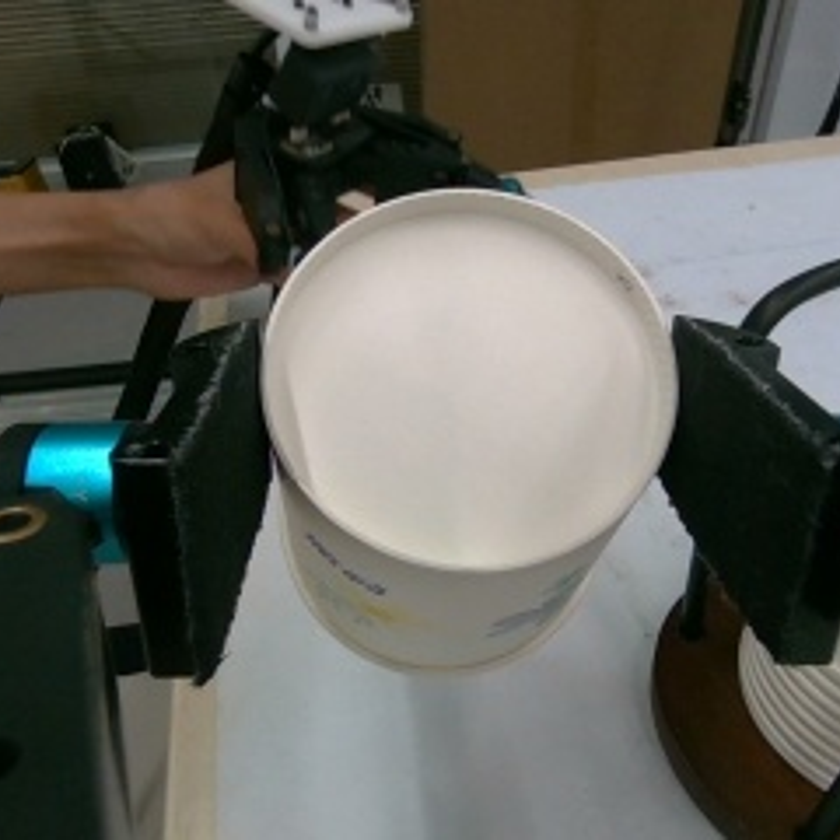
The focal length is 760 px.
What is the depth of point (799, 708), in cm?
18.8
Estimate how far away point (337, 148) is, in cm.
33.1
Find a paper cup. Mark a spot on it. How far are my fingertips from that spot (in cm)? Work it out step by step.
Where the fingertips would meet: at (465, 463), depth ~ 11.2 cm
Paper cup: at (470, 393), depth ~ 10.7 cm
Ahead = object depth - fingertip depth = 10.7 - 11.2 = -0.5 cm
Right of the fingertips ~ 0.0 cm
Down from the fingertips ~ -1.0 cm
Total distance = sqrt(ahead**2 + right**2 + down**2) = sqrt((-0.5)**2 + 0.0**2 + (-1.0)**2) = 1.1 cm
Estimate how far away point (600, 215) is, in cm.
51.7
